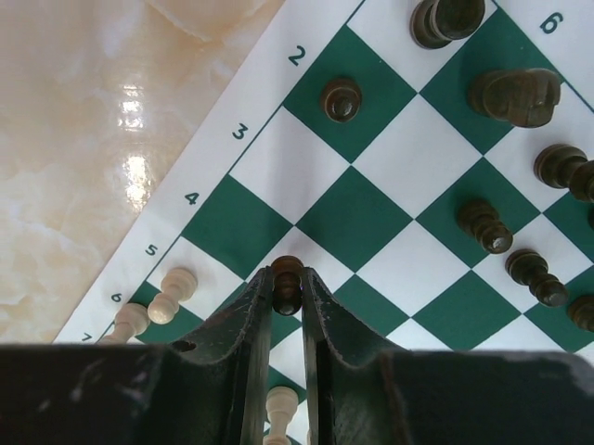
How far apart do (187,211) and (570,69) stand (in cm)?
16.1

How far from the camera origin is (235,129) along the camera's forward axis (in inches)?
5.87

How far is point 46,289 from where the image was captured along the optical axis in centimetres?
19.2

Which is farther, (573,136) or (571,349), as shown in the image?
(571,349)

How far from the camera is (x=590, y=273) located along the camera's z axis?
16.1 centimetres

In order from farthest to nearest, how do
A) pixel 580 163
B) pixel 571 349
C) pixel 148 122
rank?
pixel 571 349 → pixel 148 122 → pixel 580 163

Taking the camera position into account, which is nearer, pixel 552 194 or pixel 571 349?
pixel 552 194

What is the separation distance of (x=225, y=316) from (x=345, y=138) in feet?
0.289

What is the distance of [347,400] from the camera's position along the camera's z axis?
51mm

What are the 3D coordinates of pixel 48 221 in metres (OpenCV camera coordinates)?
(-0.121, -0.002, 0.175)

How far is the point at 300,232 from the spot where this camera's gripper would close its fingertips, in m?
0.024

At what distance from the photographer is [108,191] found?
166mm

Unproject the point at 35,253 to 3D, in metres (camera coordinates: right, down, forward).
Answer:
(-0.133, 0.014, 0.184)

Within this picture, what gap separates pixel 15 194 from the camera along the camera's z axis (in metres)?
0.171

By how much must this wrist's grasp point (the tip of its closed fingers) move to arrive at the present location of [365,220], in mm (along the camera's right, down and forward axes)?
(34, -22, 11)

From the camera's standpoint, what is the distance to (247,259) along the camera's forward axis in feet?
0.566

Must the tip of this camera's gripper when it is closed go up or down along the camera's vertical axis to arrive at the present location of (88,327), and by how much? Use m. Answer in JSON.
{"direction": "down", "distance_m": 0.036}

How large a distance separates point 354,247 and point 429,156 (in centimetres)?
5.1

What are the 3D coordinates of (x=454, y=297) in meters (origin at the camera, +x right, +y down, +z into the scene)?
(0.075, 0.034, 0.172)

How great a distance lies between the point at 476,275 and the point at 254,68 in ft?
0.434

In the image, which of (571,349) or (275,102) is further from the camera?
(571,349)

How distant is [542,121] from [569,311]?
11.0 cm

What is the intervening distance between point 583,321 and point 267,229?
0.148 m

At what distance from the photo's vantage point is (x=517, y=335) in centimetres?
17.7

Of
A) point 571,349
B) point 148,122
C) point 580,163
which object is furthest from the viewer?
point 571,349

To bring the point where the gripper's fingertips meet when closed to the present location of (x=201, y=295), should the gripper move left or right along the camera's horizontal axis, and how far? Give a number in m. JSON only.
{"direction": "left", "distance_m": 0.044}

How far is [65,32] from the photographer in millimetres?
140
